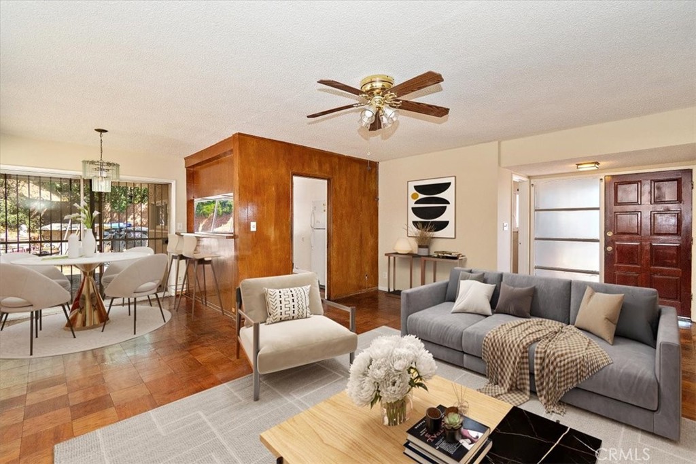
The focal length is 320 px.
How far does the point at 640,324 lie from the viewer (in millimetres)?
2471

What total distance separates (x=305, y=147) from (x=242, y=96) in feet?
6.58

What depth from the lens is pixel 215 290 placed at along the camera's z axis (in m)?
4.92

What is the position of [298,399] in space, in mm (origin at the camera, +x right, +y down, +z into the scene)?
(-359, 1224, 2369)

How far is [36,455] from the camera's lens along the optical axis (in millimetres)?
1817

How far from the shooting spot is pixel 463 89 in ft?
9.23

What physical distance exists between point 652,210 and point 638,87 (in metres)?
2.64

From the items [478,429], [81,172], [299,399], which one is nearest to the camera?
[478,429]

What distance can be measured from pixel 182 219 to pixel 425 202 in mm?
4205

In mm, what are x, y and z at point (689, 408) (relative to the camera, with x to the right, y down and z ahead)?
(2375, 1229, 2260)

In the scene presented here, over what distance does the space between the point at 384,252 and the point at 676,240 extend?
413 cm

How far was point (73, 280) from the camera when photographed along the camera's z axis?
16.4ft

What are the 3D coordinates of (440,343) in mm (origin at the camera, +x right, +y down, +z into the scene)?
(840, 1010, 2943)

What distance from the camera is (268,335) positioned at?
8.31ft

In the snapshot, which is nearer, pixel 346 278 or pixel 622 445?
pixel 622 445

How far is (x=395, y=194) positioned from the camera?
234 inches

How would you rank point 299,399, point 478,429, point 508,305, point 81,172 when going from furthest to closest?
1. point 81,172
2. point 508,305
3. point 299,399
4. point 478,429

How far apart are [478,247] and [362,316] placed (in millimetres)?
2029

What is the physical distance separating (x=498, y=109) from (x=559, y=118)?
0.86 m

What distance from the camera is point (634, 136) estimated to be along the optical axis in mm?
3578

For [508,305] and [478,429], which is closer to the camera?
[478,429]

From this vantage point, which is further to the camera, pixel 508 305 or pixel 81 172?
pixel 81 172

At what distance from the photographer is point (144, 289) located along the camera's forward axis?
12.9 feet
